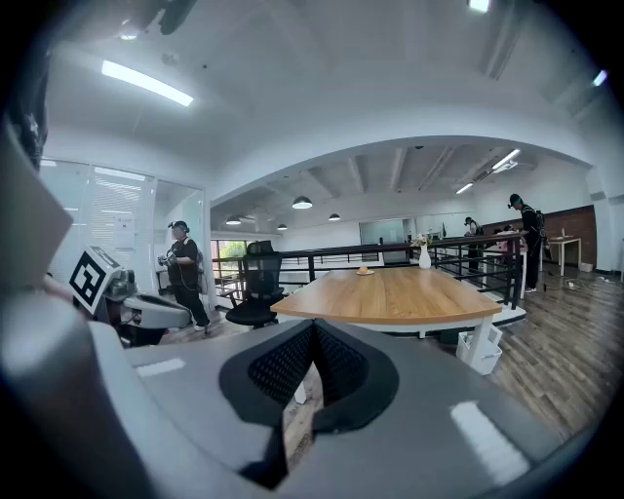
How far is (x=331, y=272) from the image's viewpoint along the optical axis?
1459mm

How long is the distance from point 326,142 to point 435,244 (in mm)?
1695

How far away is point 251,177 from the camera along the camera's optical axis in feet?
7.007

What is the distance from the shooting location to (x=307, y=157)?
67.81 inches

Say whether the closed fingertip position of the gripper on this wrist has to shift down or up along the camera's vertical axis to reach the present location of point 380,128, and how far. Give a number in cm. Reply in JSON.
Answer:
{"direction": "up", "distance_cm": 143.7}

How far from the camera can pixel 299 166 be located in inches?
72.74

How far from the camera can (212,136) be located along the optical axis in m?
2.074

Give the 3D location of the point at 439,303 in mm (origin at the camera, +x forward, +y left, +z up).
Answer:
(473, -520, -233)

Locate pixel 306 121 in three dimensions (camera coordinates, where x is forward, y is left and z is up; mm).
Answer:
(1718, 95, 1803)

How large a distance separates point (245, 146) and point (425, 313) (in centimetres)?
321.0

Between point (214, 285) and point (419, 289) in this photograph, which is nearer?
point (419, 289)

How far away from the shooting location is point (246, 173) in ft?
7.195

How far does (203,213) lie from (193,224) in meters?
0.305

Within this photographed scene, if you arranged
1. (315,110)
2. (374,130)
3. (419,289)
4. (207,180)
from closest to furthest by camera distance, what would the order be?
(419,289) < (374,130) < (315,110) < (207,180)

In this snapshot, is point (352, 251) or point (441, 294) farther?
point (352, 251)

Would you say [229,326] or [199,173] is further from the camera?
[199,173]

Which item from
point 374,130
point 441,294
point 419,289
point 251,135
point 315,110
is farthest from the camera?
point 251,135

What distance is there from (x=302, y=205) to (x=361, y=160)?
254.9 cm

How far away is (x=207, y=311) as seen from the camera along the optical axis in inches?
93.45

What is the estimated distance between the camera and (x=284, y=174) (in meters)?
2.035

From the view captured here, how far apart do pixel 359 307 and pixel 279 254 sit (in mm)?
1275

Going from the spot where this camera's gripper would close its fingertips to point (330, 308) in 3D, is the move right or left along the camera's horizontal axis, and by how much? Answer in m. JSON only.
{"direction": "right", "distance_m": 0.081}

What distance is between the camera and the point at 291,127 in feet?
5.981

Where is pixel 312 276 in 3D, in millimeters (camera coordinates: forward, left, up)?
(1810, 10, -365)

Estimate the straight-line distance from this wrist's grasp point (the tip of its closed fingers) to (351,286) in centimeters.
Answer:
88.1

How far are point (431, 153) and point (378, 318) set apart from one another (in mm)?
5100

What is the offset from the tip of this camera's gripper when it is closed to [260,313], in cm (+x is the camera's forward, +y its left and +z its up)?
(116.0, 48.6, -57.0)
